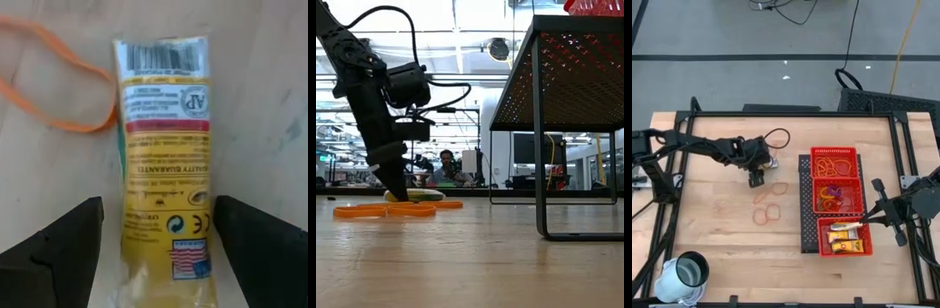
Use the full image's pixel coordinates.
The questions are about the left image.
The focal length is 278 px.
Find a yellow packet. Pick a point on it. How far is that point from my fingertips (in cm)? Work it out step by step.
Where the fingertips would meet: pixel (161, 205), depth ≈ 11.0 cm
Yellow packet: pixel (164, 171), depth ≈ 8.5 cm
Ahead = object depth - fingertip depth = 8.5 - 11.0 = -2.5 cm
Right of the fingertips ≈ -0.1 cm
Down from the fingertips ≈ -1.5 cm
Straight-line distance = √(ahead² + right² + down²) = √((-2.5)² + (-0.1)² + (-1.5)²) = 2.9 cm
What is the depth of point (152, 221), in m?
0.088
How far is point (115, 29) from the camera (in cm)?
10.3
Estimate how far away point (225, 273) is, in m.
0.096
